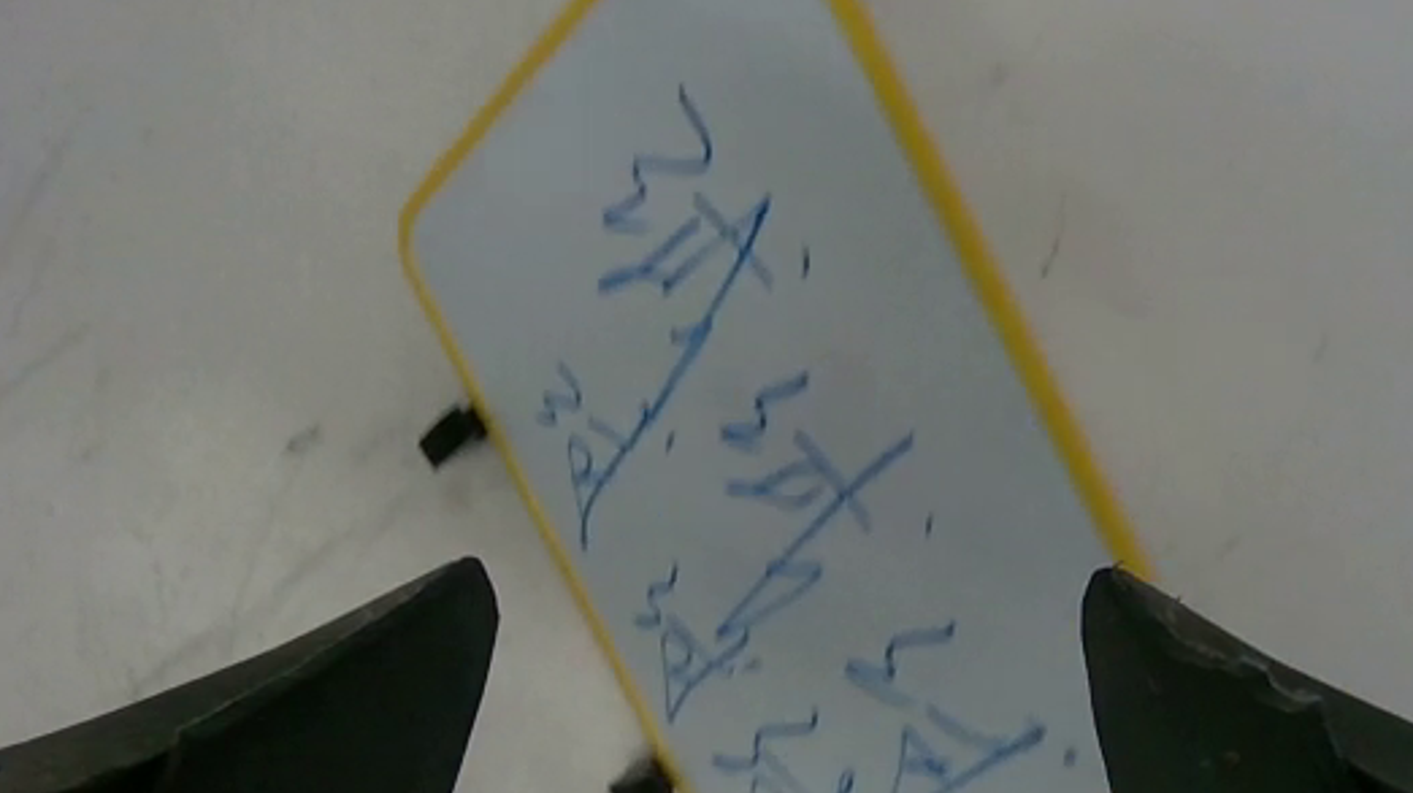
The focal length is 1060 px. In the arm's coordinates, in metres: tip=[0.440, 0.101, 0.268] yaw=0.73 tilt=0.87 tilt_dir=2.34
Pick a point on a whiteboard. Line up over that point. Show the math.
Whiteboard: at (707, 282)
Spot straight below the gripper: (831, 519)
Offset right in the image ≈ -0.035 m
Offset up in the image ≈ 0.065 m
Image right, in the arm's axes = (cos(yaw), sin(yaw)) = (cos(0.73), sin(0.73)) = (0.745, 0.667)
Image up, in the arm's axes = (-sin(yaw), cos(yaw)) = (-0.667, 0.745)
Move = offset right × image right + offset up × image up = -0.035 × (0.745, 0.667) + 0.065 × (-0.667, 0.745) = (-0.069, 0.025) m
Goal = tip + move = (0.440, 0.101) + (-0.069, 0.025) = (0.371, 0.126) m
Distance to move = √((-0.069)² + 0.025²) = 0.073 m
Already lined up (within 0.02 m)? 0.073 ≥ 0.02, so no
